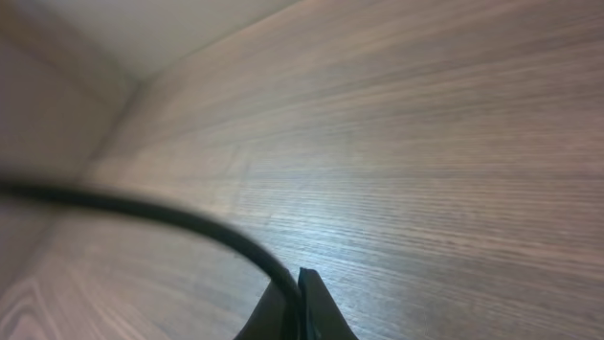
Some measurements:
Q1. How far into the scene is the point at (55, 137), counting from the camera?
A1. Approx. 74.0 centimeters.

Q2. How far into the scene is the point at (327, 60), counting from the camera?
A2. Approx. 37.2 centimeters.

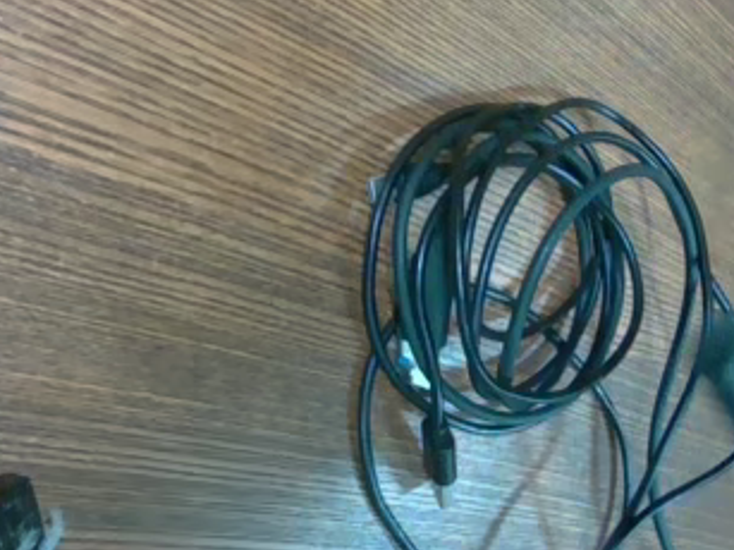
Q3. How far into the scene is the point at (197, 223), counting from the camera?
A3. Approx. 19.5 centimeters.

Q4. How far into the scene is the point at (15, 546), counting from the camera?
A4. Approx. 9.4 centimeters.

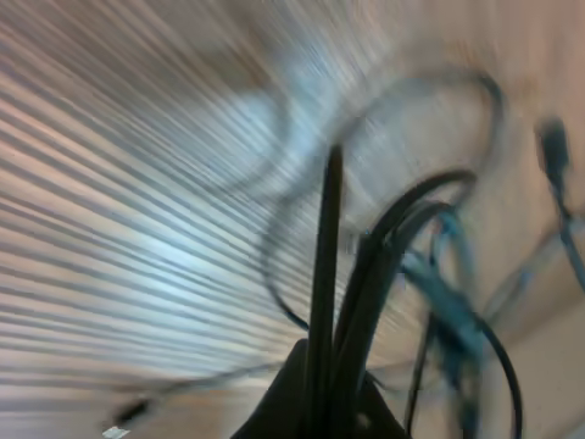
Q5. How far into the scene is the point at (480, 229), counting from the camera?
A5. Approx. 26.2 centimeters.

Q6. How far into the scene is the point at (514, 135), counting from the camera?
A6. Approx. 19.6 centimeters.

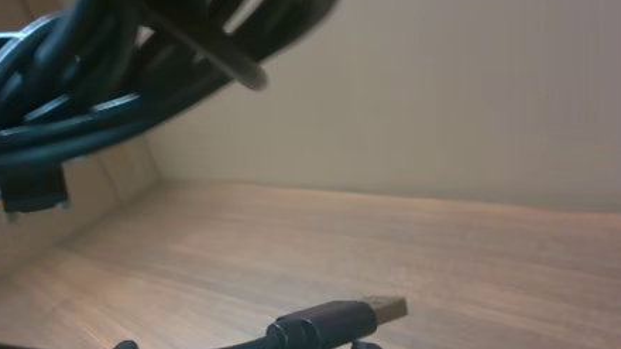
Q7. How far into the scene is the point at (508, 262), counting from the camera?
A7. Approx. 44.9 centimeters.

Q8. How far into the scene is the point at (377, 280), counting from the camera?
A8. Approx. 47.6 centimeters.

